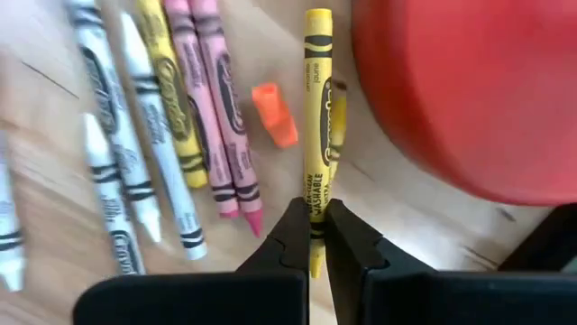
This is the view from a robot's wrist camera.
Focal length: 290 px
<question>Can you estimate how wide the small orange crayon stub actually is?</question>
<answer>1.1 centimetres</answer>
<question>I'd like the distance from the camera to the small orange crayon stub.</question>
<answer>10.7 centimetres</answer>
<question>Along whichever side is longest, how long is the small orange crayon stub?</question>
<answer>2.6 centimetres</answer>
<question>Tell me how far into the scene the pale wood tabletop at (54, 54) sits, measured from the camera.</question>
<answer>10.1 centimetres</answer>
